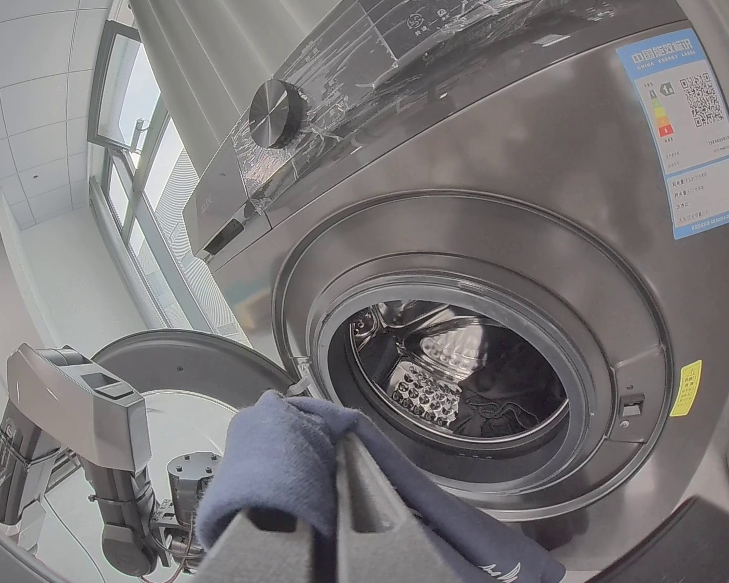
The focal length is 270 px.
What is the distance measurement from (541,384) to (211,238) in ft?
1.77

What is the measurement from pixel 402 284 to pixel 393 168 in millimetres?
94

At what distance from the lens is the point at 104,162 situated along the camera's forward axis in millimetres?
1967

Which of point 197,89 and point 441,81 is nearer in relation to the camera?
point 441,81

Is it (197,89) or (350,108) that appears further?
(197,89)

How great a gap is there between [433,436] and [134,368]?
46.1 centimetres

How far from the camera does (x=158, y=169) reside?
1589 millimetres

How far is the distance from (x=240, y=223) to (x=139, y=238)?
305.7cm

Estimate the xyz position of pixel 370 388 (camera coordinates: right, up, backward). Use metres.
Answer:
(0.013, -0.157, -0.428)

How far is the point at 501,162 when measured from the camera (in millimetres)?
147

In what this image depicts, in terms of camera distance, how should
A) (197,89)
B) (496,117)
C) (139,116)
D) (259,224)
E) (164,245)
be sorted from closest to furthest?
(496,117) < (259,224) < (197,89) < (139,116) < (164,245)

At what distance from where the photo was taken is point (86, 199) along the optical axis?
2199mm

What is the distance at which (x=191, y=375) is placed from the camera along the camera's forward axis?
1.020 ft

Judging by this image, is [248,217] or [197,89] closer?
[248,217]

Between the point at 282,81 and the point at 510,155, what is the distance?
178 mm

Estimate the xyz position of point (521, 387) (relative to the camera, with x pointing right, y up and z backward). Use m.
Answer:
(0.260, -0.155, -0.405)

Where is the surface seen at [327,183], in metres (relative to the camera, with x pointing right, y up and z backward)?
(-0.028, 0.088, -0.208)

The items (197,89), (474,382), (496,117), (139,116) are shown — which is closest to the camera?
(496,117)

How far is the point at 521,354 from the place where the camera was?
1.421 ft

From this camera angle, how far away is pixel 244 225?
285 mm

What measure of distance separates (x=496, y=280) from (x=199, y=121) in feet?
4.15

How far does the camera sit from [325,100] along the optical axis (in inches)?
6.71

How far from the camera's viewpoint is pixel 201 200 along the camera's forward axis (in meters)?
0.31
